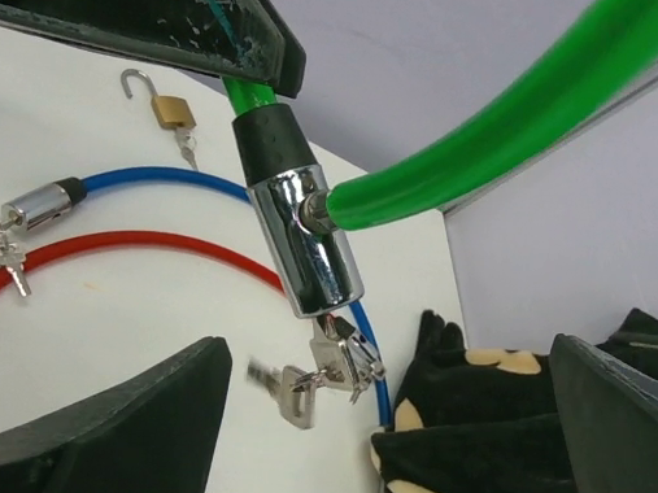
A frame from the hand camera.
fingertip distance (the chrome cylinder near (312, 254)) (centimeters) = 3.2
